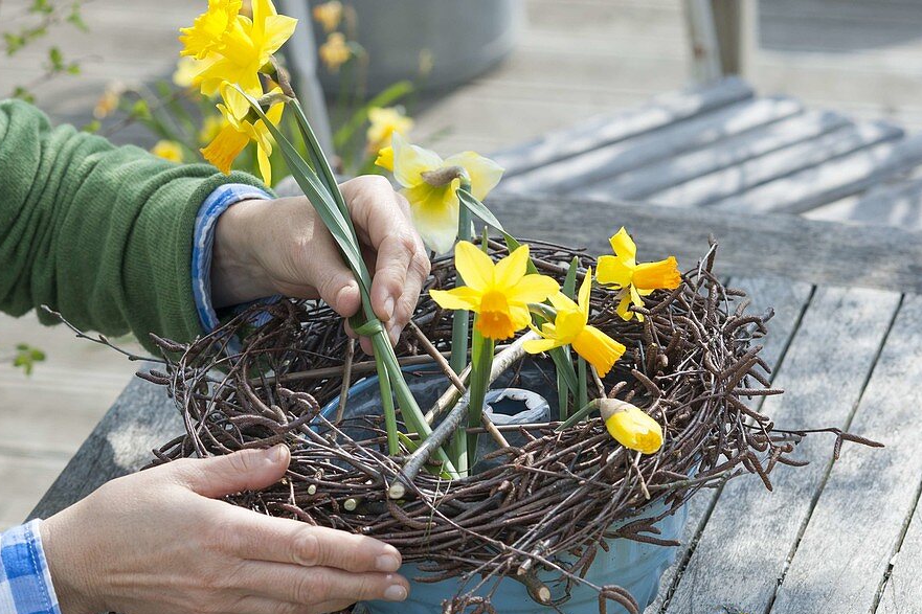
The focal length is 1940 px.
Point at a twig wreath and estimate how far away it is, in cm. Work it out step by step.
Location: (529, 477)
Opposite edges: (155, 454), (874, 442)
Span in the image = √((874 - 155)² + (454 - 442)²) = 719 px
Actual span ≈ 35.9 cm
Depth = focal length × actual span / span in the image = 1940 × 35.9 / 719 = 96.9 cm
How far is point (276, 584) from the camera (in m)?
0.939
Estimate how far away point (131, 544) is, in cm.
96.1
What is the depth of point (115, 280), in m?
1.236
